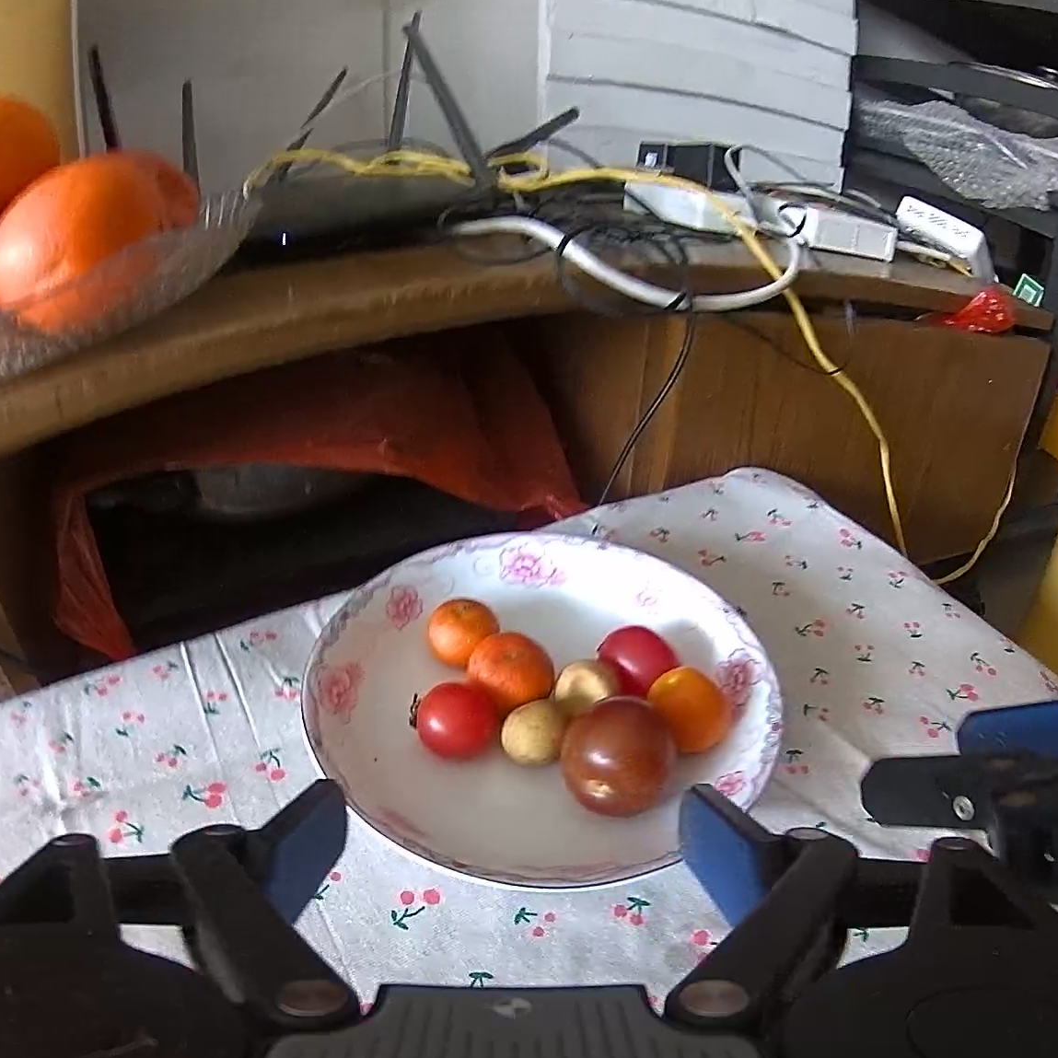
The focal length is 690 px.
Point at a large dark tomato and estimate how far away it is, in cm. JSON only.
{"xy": [618, 756], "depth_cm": 21.8}
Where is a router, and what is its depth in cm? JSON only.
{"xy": [415, 190], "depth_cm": 38.3}
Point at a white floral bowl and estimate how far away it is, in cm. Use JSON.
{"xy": [369, 733], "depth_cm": 25.4}
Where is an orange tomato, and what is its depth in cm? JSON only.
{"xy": [689, 707], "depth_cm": 24.1}
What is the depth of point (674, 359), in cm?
36.9
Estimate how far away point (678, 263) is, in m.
0.322
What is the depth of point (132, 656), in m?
0.339
